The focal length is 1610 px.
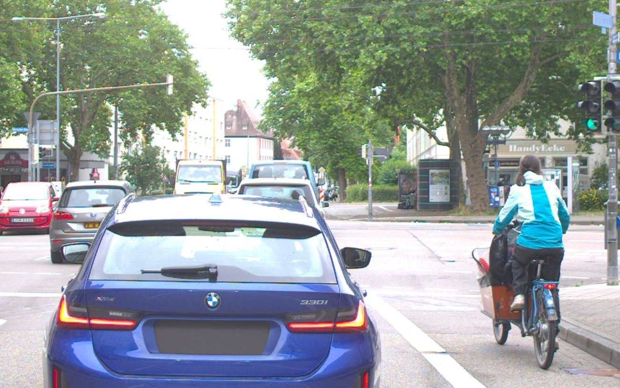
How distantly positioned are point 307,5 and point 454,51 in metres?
7.70

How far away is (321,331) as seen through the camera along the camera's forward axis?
7778mm

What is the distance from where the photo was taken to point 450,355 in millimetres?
14612

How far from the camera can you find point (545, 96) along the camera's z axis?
78.5m

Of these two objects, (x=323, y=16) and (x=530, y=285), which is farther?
(x=323, y=16)

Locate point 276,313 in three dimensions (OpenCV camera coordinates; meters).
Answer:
(-0.16, 0.57, 7.77)

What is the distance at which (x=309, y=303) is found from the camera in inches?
307

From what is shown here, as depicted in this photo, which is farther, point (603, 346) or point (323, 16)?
point (323, 16)

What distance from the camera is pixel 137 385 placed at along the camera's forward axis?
775cm

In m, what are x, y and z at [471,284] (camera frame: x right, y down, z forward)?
(2.57, 1.44, 25.66)

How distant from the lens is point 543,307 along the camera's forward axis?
13703mm

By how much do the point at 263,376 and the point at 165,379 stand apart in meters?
0.47

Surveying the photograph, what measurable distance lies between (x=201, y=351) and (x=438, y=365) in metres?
6.30

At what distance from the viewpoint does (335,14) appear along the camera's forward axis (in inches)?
2667

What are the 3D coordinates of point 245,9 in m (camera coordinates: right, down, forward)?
(-2.83, -8.03, 70.64)

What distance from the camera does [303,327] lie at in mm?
7822

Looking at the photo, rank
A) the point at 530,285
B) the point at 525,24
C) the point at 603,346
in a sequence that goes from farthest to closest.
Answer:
the point at 525,24 → the point at 603,346 → the point at 530,285

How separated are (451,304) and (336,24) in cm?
4613

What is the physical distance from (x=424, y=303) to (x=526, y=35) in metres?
45.4

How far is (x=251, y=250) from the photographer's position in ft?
25.6

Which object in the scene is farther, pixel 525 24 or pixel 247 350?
pixel 525 24

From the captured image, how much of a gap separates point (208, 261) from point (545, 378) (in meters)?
5.24

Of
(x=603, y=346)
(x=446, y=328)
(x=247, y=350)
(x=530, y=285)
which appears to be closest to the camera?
(x=247, y=350)
